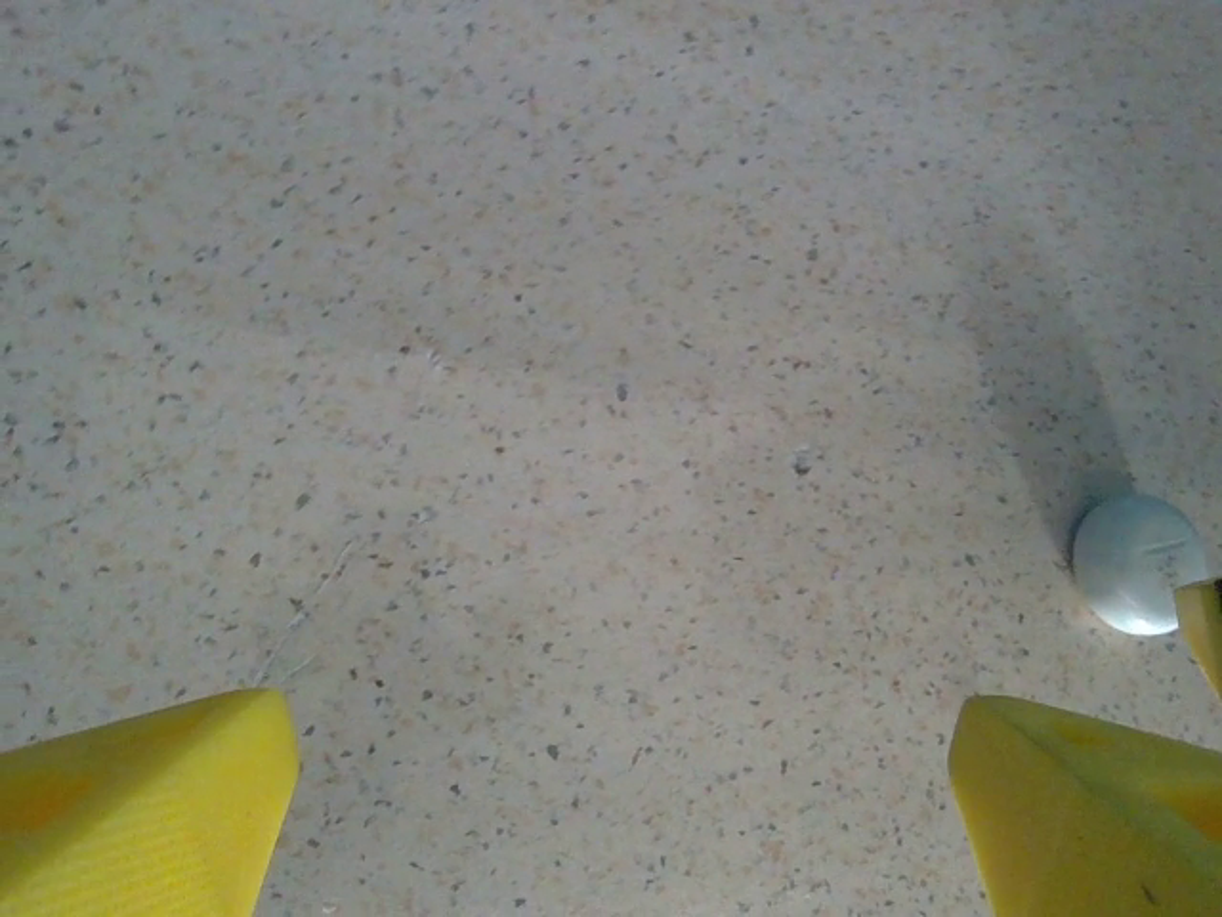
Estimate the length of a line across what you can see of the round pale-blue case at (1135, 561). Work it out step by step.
Actual size ≈ 4.8 cm
Endpoints: (1100, 617), (1172, 504)
Size in the image = √((1172 - 1100)² + (617 - 504)²) = 134 px
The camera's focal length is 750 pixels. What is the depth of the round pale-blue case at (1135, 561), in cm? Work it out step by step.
Distance = focal length · actual size / size in the image = 750 · 4.8 / 134 = 26.9 cm
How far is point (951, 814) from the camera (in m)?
0.243
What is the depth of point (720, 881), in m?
0.218
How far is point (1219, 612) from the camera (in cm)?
19.2
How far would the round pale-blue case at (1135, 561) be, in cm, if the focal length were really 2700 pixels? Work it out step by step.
Distance = focal length · actual size / size in the image = 2700 · 4.8 / 134 = 96.7 cm
